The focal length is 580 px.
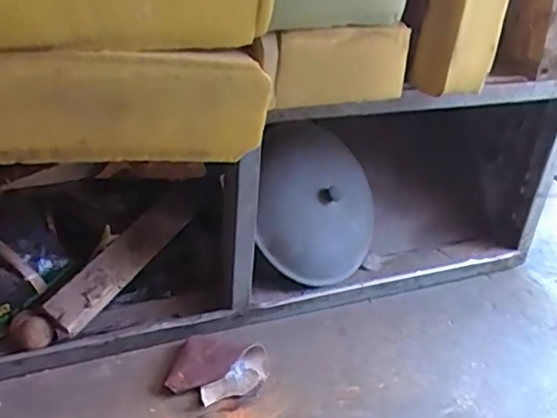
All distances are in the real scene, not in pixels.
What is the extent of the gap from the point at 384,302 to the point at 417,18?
48.8 centimetres

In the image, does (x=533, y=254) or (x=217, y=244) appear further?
(x=533, y=254)

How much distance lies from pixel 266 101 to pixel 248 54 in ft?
0.21

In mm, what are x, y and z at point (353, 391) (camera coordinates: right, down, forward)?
(110, 268, 857)

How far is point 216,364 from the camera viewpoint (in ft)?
2.74

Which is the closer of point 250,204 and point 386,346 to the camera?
point 250,204

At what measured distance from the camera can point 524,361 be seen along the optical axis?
94.6 cm

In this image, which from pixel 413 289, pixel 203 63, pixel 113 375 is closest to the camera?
pixel 203 63

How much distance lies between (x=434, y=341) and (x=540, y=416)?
188 millimetres

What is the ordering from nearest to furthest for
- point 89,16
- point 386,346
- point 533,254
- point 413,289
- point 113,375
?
point 89,16, point 113,375, point 386,346, point 413,289, point 533,254

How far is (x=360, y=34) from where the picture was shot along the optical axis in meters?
0.74

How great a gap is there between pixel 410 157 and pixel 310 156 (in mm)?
267

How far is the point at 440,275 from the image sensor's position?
3.601 feet

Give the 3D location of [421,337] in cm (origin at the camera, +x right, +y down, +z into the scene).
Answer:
(23.8, 21.4, 96.8)

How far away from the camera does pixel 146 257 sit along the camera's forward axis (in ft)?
3.05

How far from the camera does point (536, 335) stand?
1.01 meters

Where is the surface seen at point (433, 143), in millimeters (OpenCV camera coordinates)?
(307, -130, 1151)

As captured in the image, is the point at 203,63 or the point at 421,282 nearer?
the point at 203,63

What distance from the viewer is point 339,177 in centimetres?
101.8

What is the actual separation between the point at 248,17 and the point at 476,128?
0.58 meters

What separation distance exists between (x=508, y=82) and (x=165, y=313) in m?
0.66

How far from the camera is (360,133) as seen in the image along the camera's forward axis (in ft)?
3.64

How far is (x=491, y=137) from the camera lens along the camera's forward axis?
3.719 feet
